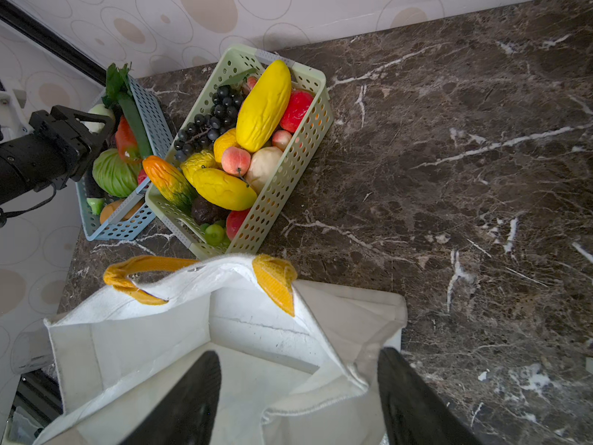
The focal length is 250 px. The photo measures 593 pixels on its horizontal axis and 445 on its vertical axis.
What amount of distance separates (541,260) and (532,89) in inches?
7.86

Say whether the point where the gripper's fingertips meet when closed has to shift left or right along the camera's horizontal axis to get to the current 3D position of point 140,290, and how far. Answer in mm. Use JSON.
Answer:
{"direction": "left", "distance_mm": 127}

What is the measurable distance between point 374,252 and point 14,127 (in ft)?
1.70

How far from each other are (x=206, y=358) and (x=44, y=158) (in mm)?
403

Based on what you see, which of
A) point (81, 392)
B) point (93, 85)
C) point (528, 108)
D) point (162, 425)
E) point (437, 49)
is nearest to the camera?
point (162, 425)

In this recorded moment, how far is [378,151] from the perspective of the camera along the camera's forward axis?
368mm

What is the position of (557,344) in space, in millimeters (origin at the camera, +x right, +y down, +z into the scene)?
(271, 118, 254)

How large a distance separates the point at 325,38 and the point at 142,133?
37.6cm

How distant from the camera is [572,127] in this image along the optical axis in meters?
0.28

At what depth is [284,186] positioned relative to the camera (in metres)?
0.38

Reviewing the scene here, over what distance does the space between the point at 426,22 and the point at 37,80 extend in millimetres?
841

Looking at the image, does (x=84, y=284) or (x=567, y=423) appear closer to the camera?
(x=567, y=423)

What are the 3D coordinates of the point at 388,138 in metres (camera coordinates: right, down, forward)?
(0.137, -0.116, 0.366)

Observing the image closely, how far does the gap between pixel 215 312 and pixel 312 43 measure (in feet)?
1.60

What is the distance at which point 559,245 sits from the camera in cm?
26.8

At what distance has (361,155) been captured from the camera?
1.238 ft

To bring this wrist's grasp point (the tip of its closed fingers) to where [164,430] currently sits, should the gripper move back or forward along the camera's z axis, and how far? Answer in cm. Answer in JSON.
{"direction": "back", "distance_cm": 3.4}

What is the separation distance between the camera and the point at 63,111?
1.145 ft

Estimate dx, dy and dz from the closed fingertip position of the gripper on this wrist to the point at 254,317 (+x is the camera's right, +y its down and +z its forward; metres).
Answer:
(-0.064, 0.088, 0.292)

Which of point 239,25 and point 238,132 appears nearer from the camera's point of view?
point 238,132

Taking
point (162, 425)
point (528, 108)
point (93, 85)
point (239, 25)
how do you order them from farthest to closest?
1. point (93, 85)
2. point (239, 25)
3. point (528, 108)
4. point (162, 425)

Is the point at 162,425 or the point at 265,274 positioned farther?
the point at 265,274

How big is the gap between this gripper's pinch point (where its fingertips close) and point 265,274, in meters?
0.08

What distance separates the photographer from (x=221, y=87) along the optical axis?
1.363ft

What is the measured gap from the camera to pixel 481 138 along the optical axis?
31.7 centimetres

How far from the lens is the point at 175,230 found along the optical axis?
0.39 metres

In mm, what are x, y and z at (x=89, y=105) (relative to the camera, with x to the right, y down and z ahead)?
(-566, -300, 685)
